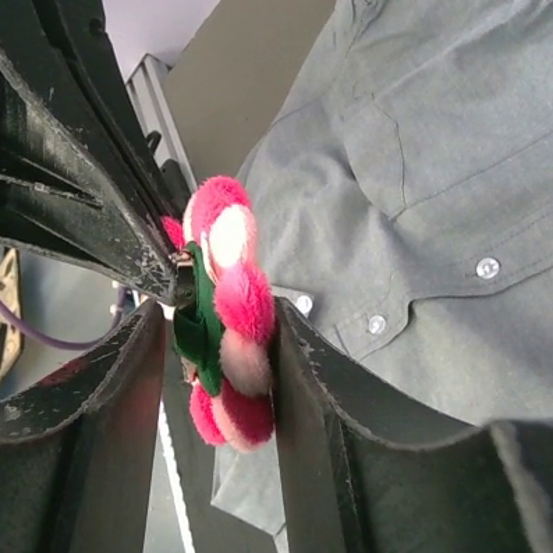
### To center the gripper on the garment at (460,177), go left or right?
Right.

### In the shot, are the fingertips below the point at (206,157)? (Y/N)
Y.

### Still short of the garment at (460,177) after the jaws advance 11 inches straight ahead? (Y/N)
N.

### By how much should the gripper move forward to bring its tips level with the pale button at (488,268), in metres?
0.090 metres.

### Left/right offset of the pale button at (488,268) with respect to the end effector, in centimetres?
14.1 centimetres to the right.

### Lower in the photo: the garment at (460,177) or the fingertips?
The fingertips.

